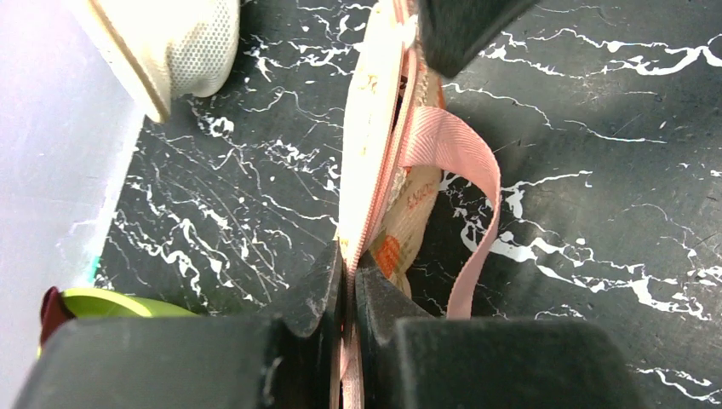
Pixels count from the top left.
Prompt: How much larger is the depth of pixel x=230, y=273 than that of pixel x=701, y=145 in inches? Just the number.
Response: 7.6

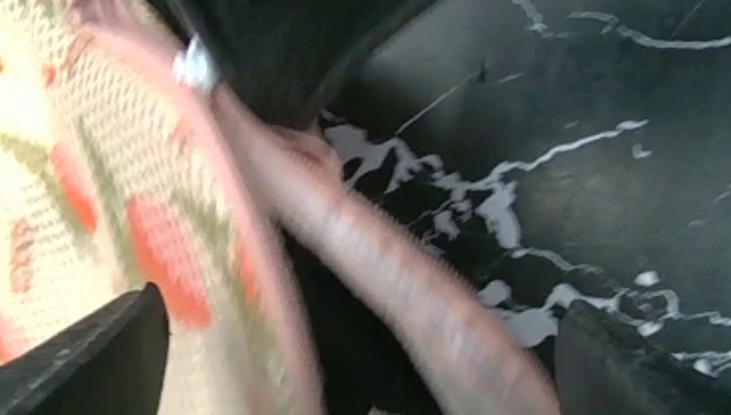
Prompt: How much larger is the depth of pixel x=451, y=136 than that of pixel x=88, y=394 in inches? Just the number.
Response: 5.8

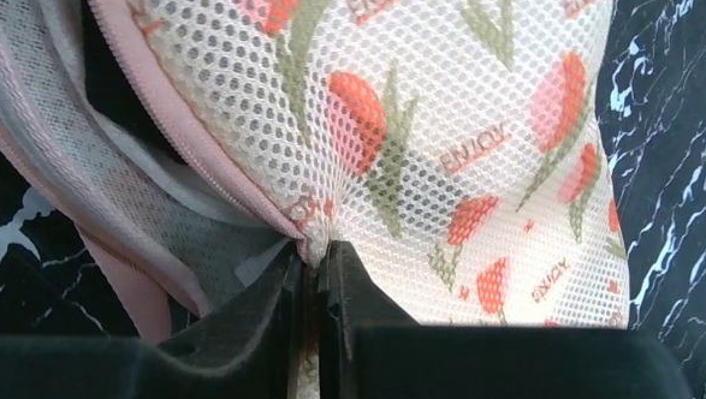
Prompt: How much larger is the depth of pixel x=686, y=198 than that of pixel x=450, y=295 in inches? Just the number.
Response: 7.0

